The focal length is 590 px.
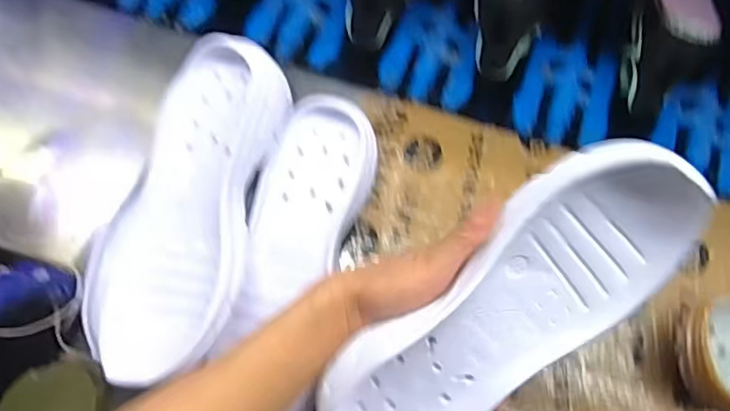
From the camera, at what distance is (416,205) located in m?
0.502

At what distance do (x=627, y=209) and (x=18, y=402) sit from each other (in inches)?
18.37

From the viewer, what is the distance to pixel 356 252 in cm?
48.8

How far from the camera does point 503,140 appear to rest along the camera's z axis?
52.0 centimetres

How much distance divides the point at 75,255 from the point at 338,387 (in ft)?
0.909

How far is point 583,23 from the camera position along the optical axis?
24.16 inches

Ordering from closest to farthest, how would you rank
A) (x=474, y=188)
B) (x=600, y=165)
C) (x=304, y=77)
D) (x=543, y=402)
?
(x=600, y=165), (x=543, y=402), (x=474, y=188), (x=304, y=77)

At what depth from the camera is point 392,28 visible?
606mm

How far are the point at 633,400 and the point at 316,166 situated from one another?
1.035 ft

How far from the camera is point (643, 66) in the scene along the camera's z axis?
527 millimetres

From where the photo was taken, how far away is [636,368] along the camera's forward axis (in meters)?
0.446

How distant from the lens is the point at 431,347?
1.163 feet

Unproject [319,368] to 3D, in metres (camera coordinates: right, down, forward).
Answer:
(-0.026, 0.099, 0.361)

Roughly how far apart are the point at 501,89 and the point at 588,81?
90 mm

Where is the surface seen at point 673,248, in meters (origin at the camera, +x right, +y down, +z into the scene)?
(0.175, 0.024, 0.314)

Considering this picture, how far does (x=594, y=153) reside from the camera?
30.0 centimetres

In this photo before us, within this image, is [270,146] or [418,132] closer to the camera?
[270,146]

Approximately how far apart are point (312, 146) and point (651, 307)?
314 millimetres

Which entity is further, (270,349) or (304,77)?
(304,77)

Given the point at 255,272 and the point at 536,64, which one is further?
the point at 536,64

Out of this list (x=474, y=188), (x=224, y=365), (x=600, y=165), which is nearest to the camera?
(x=600, y=165)

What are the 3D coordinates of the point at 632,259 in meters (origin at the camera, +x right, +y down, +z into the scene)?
(0.157, 0.032, 0.326)

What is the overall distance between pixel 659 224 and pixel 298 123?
0.989ft
